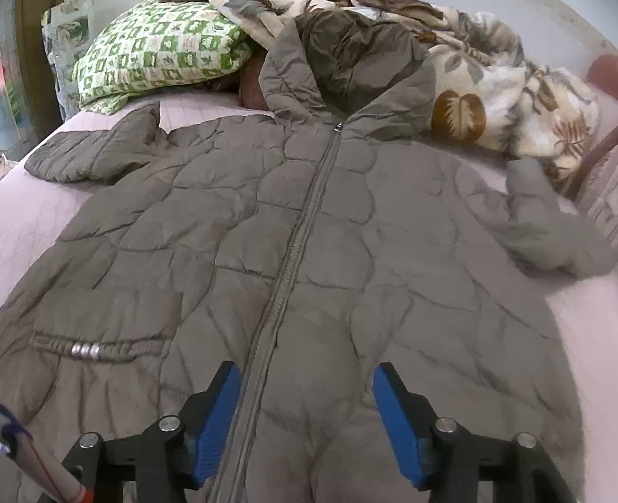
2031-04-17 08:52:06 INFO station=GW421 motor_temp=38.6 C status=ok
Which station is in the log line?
The station in the log line is GW421.

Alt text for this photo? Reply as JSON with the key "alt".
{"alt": "A quilted hooded jacket laid flat on a bed, with a green patterned pillow and a leafy blanket behind it and two blue-tipped gripper fingers in front"}

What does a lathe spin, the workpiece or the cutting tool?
The workpiece

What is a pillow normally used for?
It is normally used to support the head while resting or sleeping.

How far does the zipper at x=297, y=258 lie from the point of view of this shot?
approximately 8.8 inches

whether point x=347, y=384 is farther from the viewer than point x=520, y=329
no

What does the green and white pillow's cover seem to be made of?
Woven fabric

